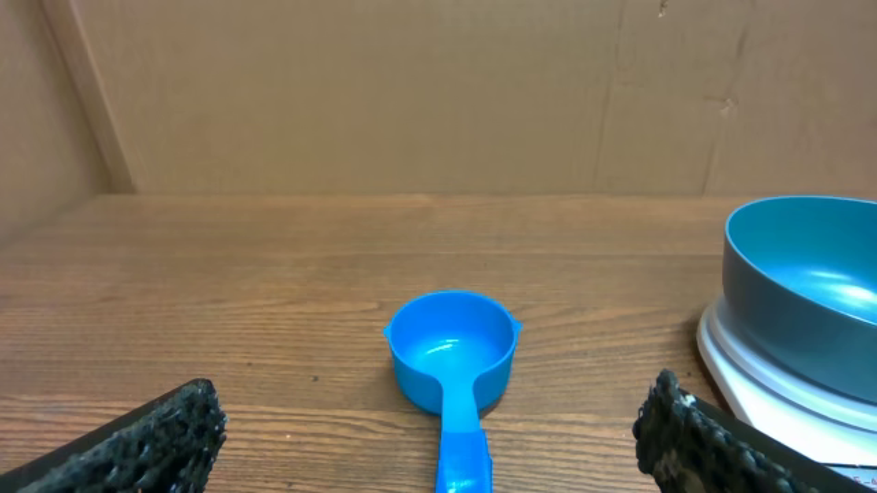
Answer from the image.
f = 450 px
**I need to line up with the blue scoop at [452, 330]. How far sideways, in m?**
Right 0.010 m

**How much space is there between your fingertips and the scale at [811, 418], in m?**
0.283 m

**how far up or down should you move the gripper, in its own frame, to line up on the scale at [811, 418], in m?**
Down 0.133 m

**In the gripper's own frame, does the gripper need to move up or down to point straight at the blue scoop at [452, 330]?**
Down

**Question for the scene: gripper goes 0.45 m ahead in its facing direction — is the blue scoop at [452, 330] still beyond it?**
No

